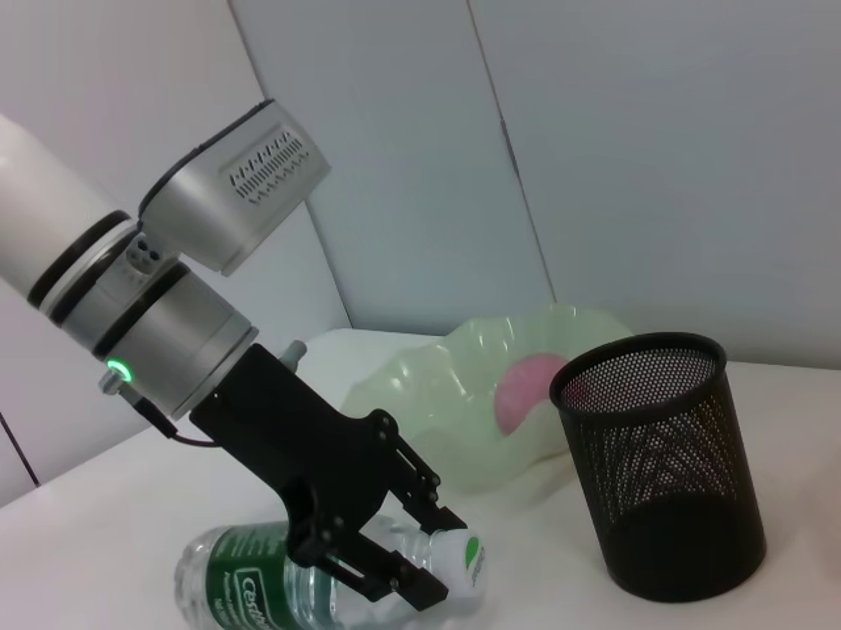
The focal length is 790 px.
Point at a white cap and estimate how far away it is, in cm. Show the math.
Pixel: (460, 563)
Opposite edges: (459, 529), (459, 597)
Span in pixels = 597 - 529 = 68 px
True span ~ 3.3 cm
Distance from the camera = focal length * true span / span in pixels = 790 * 3.3 / 68 = 38.3 cm
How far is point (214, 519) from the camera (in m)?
0.614
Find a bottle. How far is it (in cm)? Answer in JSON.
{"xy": [238, 583], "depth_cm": 42.0}
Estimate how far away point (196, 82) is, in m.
0.897
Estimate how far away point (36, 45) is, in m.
0.798
